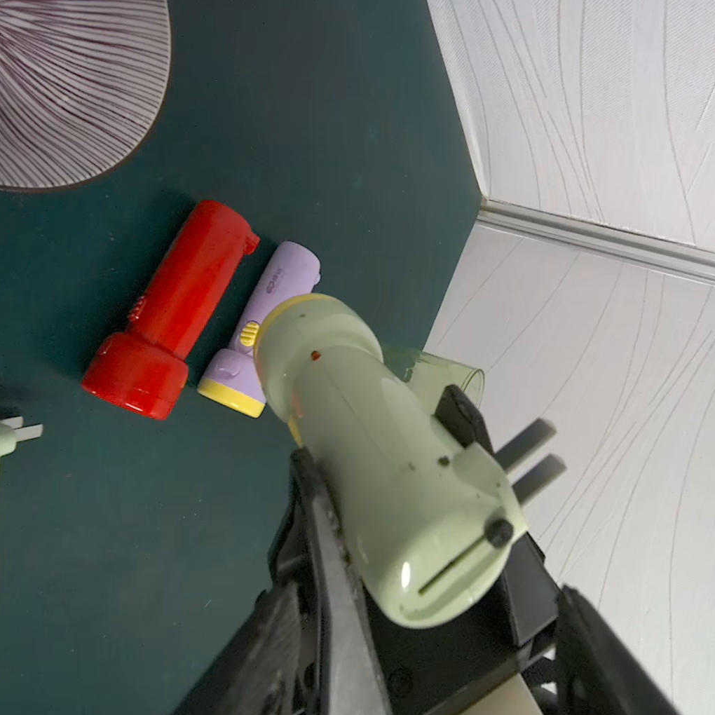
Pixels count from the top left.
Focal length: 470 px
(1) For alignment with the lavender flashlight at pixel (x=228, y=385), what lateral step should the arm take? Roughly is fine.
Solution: Maybe 13 centimetres left.
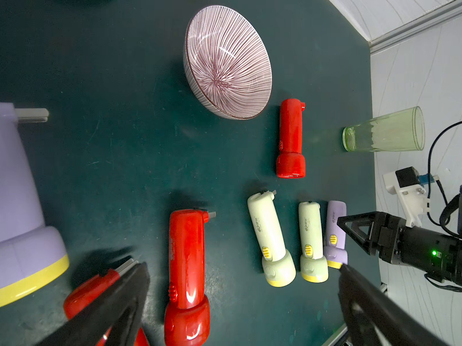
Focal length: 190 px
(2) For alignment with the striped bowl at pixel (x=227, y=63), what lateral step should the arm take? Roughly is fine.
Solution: Maybe 2 centimetres left.
